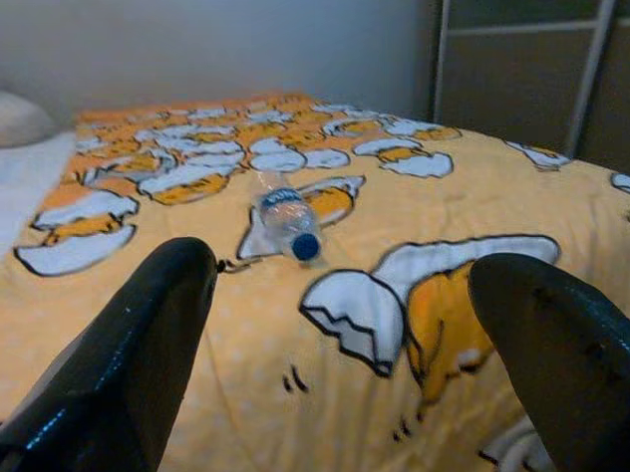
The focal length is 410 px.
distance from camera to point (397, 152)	0.772 meters
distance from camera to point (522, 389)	0.085 meters
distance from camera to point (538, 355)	0.079 meters
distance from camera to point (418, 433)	0.412 meters
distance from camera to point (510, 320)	0.088 meters
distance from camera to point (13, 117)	1.070 meters
